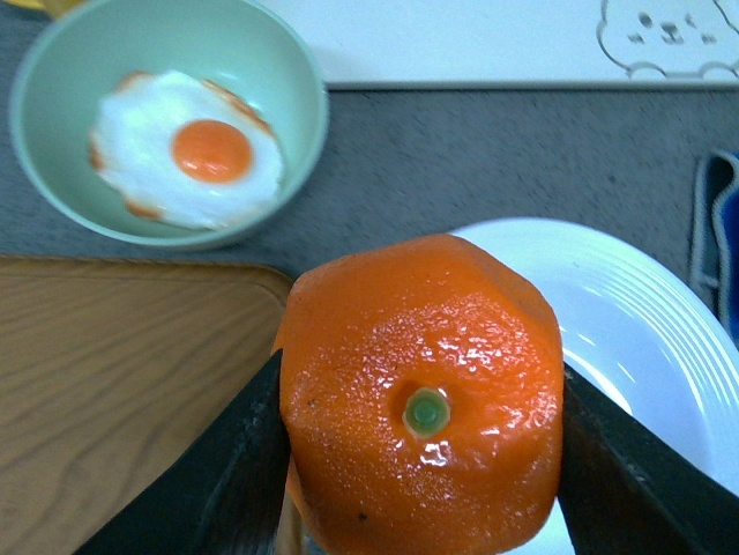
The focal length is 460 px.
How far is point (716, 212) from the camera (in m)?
0.28
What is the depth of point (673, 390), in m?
0.23
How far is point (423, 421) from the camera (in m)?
0.08
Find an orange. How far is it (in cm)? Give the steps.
Pixel: (420, 393)
Opposite edges: (281, 394), (561, 394)
Size in pixels = 561 - 281 = 280 px
True size ≈ 5.1 cm
Distance = focal length × true size / size in pixels = 460 × 5.1 / 280 = 8.4 cm
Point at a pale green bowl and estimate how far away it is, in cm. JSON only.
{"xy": [58, 116], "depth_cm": 21.3}
